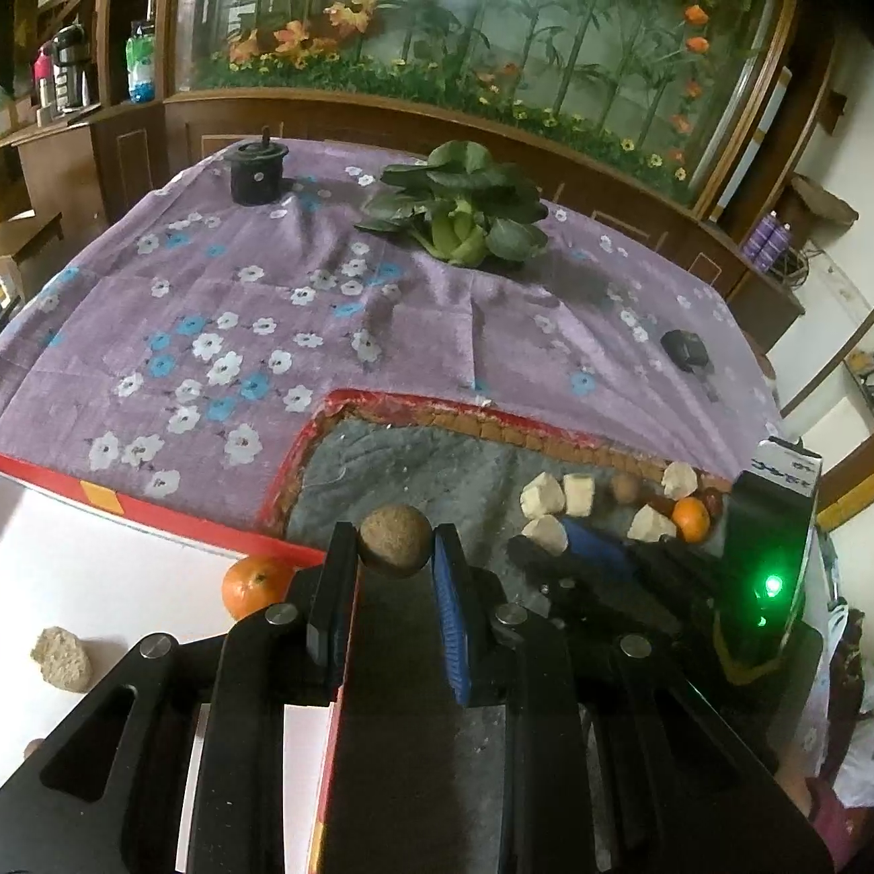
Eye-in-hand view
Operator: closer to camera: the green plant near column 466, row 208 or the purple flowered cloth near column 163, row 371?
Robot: The purple flowered cloth.
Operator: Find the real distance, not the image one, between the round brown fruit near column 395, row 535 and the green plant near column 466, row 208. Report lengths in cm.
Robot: 31.9 cm.
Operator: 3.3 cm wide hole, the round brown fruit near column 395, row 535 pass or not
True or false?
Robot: True.
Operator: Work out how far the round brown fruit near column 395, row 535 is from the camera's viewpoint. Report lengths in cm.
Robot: 11.0 cm.
